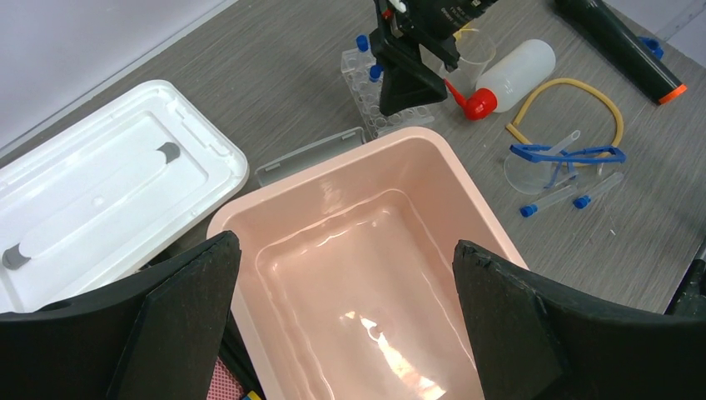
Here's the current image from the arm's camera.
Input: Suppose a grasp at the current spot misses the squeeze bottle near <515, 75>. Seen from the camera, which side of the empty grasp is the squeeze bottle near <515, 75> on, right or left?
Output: Right.
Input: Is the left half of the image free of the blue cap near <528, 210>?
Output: Yes.
